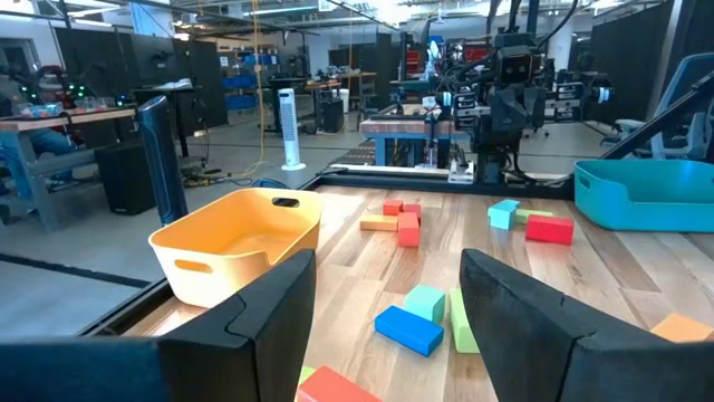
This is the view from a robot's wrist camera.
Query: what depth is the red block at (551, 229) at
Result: Roughly 518 mm from the viewpoint.
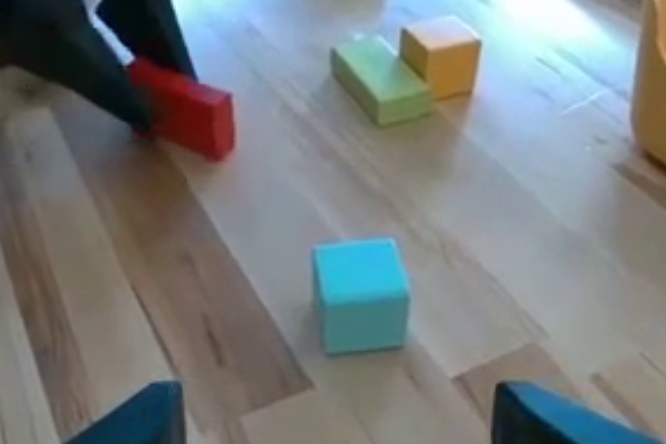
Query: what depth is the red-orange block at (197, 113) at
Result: Roughly 351 mm from the viewpoint.
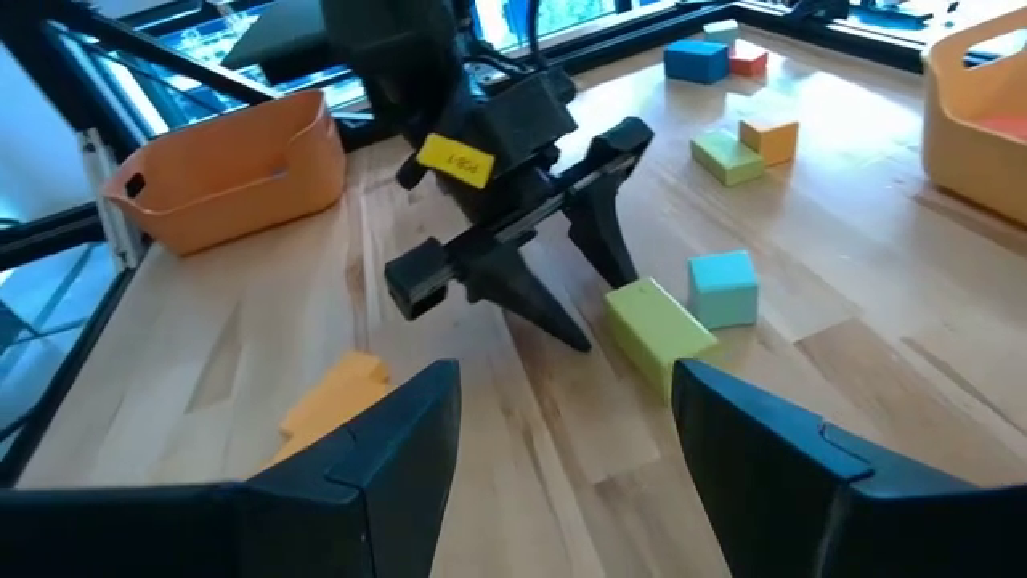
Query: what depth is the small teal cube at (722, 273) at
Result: Roughly 271 mm from the viewpoint.
